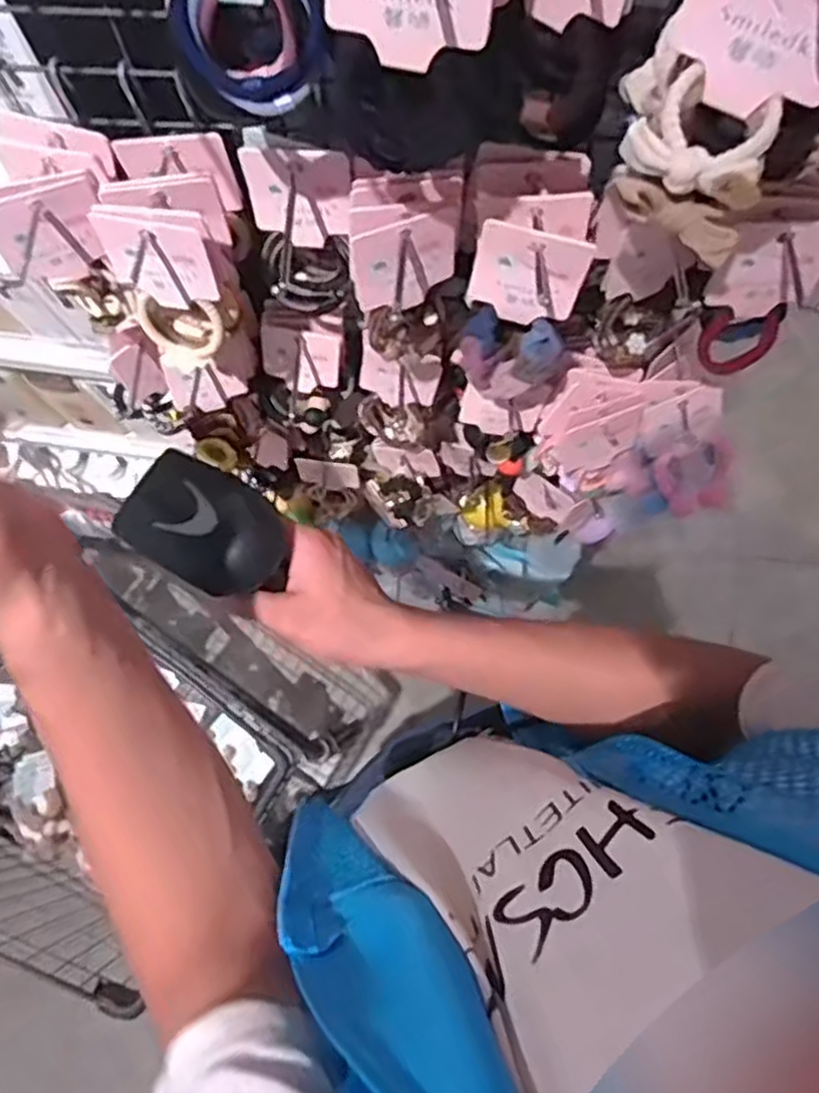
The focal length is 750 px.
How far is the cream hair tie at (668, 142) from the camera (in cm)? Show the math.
Endpoints: (633, 117), (763, 173)
True span: about 4.8 cm
Span in pixels = sqrt((763 - 633)^2 + (173 - 117)^2) = 142 px
Depth = focal length * true span / span in pixels = 750 * 4.8 / 142 = 25.4 cm
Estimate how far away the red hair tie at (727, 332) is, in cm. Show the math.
Endpoints: (696, 339), (776, 339)
True span: about 4.5 cm
Span in pixels = 776 - 696 = 80 px
Depth = focal length * true span / span in pixels = 750 * 4.5 / 80 = 42.2 cm
